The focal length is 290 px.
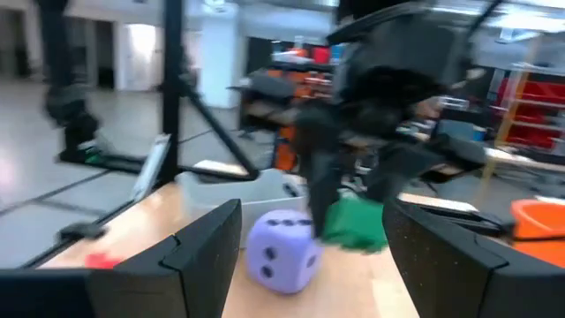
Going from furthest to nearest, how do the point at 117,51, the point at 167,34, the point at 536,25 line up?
1. the point at 117,51
2. the point at 536,25
3. the point at 167,34

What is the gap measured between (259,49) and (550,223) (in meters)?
3.815

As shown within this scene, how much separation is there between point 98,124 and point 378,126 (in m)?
0.702

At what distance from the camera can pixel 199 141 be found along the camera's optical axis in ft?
12.663

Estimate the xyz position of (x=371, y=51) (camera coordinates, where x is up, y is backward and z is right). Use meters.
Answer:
(0.069, -0.180, 0.055)

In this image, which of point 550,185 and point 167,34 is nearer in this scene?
point 167,34

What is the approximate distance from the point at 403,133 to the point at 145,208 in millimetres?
474

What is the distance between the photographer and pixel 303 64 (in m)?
2.335

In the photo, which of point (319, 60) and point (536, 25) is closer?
point (319, 60)

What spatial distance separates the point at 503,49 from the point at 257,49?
12.040 ft

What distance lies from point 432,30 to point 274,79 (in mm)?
98

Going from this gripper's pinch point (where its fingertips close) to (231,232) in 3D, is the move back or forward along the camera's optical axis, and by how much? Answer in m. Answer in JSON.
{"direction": "back", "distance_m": 0.020}

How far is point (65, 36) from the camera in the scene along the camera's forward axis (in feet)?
1.961

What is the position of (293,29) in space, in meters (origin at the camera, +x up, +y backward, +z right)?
(2.136, -4.635, 0.160)

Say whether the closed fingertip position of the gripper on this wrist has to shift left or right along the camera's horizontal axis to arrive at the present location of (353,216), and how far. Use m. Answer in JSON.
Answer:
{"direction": "right", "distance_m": 0.028}

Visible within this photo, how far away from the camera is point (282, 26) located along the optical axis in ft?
15.274

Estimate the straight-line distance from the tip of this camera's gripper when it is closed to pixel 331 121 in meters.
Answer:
0.098

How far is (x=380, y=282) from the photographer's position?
40.1 centimetres

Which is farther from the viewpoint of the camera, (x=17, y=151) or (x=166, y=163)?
(x=17, y=151)

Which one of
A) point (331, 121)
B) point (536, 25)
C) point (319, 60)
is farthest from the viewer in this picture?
point (536, 25)

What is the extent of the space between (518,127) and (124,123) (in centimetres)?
510.9

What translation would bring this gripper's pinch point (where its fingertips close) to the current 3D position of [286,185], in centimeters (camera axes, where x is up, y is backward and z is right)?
(-2.8, -43.4, -0.5)

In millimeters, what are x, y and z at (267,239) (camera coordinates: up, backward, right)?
(-96, -347, -20)

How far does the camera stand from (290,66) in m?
2.419

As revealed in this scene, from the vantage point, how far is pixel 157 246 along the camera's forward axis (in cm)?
6.8

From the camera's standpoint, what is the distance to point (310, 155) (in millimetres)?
202

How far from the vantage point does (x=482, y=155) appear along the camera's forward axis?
8.08 inches
